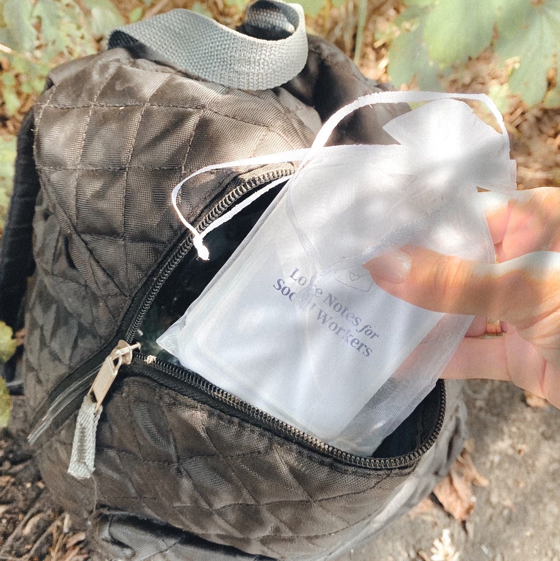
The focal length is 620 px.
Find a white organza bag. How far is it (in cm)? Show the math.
Location: (323, 285)
Edge pixels: (255, 406), (477, 95)
Size in pixels = √((477 − 255)² + (406 − 95)²) = 382 px
Physical size ≈ 12.7 cm
Distance = focal length × physical size ÷ size in pixels = 620 × 12.7 ÷ 382 = 20.6 cm
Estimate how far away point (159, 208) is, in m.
0.216
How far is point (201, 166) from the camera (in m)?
0.214
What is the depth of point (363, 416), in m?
0.218
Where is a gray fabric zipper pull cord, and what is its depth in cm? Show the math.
Location: (85, 440)
Edge pixels: (79, 478), (90, 394)
Size in pixels = √((90 − 79)² + (478 − 394)²) = 85 px
Physical size ≈ 3.2 cm
Distance = focal length × physical size ÷ size in pixels = 620 × 3.2 ÷ 85 = 23.3 cm
